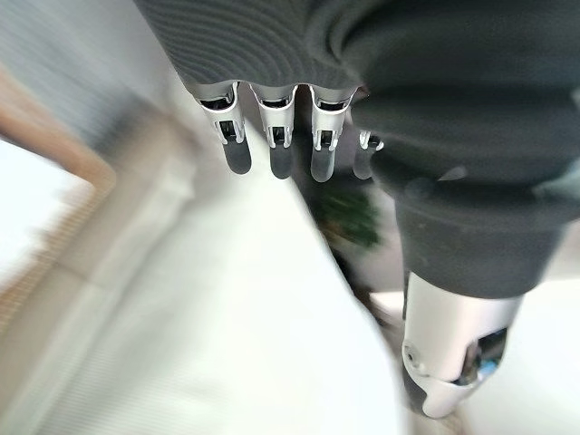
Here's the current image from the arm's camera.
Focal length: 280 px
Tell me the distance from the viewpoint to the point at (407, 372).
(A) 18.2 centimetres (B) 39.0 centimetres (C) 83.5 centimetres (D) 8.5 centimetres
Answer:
(D) 8.5 centimetres
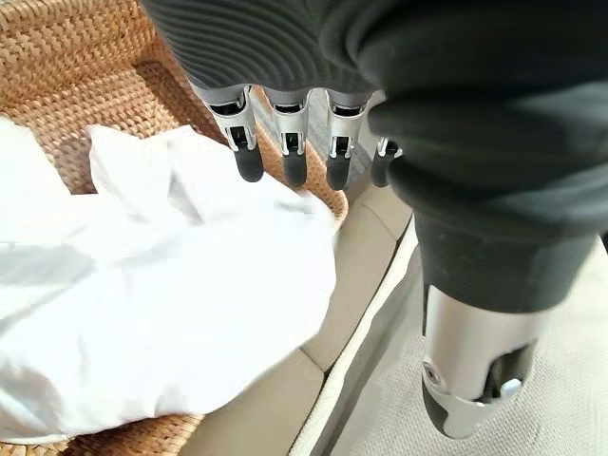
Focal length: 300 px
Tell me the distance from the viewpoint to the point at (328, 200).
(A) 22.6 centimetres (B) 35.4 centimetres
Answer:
(B) 35.4 centimetres
